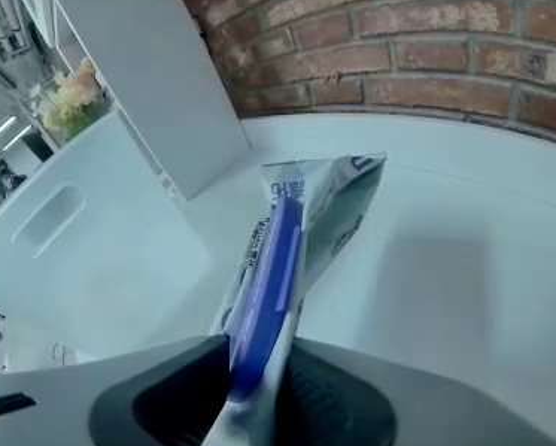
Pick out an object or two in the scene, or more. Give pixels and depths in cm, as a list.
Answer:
- packet (282, 264): 9.7 cm

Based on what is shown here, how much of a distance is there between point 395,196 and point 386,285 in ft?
0.472

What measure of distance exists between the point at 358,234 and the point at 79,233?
317 millimetres

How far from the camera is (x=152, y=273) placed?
251 millimetres

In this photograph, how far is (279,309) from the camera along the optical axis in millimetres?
89

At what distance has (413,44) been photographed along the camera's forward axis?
0.268 m

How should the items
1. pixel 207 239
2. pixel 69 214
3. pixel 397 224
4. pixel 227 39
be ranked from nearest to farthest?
pixel 69 214
pixel 397 224
pixel 207 239
pixel 227 39

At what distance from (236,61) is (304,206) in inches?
22.07

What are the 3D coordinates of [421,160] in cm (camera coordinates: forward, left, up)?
(32.2, -22.3, 9.6)

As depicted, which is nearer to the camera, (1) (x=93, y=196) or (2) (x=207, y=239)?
(1) (x=93, y=196)

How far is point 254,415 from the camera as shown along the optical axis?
0.279 ft

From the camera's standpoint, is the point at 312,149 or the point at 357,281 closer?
the point at 357,281

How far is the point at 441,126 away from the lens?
0.267m

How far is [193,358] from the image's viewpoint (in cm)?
7.4

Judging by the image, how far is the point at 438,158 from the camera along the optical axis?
300 mm

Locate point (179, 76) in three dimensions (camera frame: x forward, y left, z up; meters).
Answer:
(0.387, 0.193, 0.302)

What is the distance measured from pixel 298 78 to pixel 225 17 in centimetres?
23.0

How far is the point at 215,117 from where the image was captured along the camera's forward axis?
0.478m
